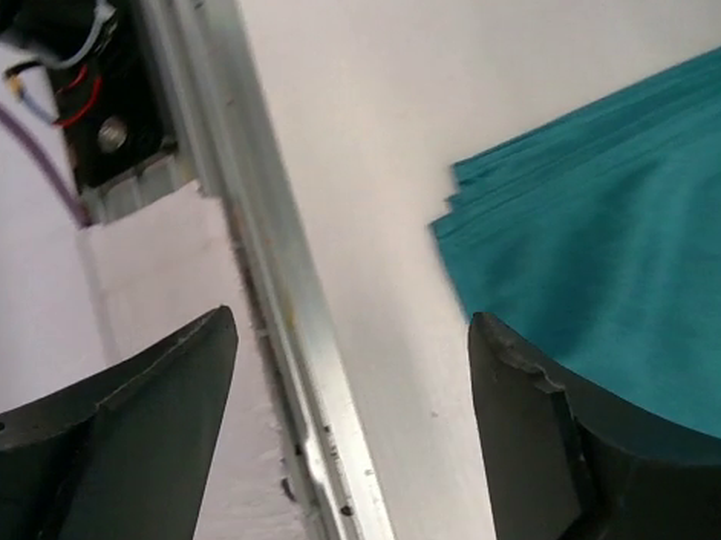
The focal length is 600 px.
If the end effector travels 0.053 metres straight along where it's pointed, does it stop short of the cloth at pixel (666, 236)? Yep
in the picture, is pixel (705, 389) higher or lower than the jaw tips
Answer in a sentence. In the picture, pixel (705, 389) appears lower than the jaw tips.
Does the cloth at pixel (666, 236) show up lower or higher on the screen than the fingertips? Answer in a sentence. The cloth at pixel (666, 236) is higher in the photo.
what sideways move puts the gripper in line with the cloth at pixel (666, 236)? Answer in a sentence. To line the gripper up with the cloth at pixel (666, 236), it needs to move 0.120 metres to the right.
